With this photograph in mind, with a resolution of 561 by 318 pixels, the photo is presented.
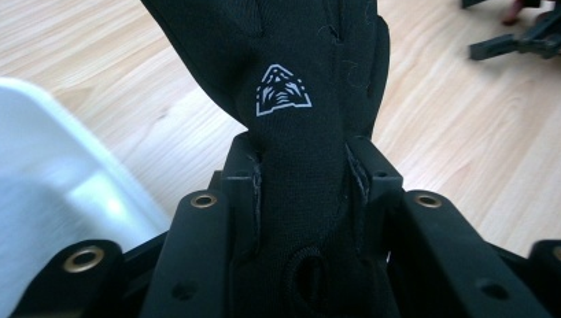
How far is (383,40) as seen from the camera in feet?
0.43

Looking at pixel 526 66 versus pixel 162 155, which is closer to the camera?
pixel 162 155

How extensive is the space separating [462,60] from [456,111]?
0.07 meters

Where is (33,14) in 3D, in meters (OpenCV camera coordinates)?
(-0.237, -0.139, 0.284)

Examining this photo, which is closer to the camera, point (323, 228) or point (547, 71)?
point (323, 228)

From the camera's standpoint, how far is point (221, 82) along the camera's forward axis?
0.375 ft

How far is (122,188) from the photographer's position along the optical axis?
0.777ft

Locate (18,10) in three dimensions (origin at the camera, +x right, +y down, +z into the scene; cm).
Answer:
(-25.0, -14.2, 28.2)

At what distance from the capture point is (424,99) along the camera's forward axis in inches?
12.42

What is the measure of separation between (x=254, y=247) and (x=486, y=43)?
1.180 feet

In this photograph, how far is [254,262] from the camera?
0.293 ft

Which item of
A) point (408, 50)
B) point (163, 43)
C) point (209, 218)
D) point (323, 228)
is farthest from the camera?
point (408, 50)

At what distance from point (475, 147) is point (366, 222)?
0.914 ft

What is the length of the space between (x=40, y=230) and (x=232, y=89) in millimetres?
203

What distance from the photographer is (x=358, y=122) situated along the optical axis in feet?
0.38

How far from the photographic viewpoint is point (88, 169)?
237 millimetres

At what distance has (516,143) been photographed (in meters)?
0.31

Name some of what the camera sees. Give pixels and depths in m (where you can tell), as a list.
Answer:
- white emblem (283,92): 0.100 m
- glove (310,58)
